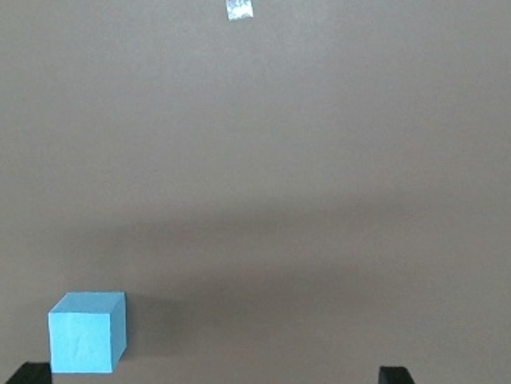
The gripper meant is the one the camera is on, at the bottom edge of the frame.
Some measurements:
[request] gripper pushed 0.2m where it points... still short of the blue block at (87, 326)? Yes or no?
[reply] Yes.
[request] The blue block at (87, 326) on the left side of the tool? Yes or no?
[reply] Yes.
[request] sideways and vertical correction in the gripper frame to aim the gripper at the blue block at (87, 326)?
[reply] 0.146m to the left; 0.119m down.
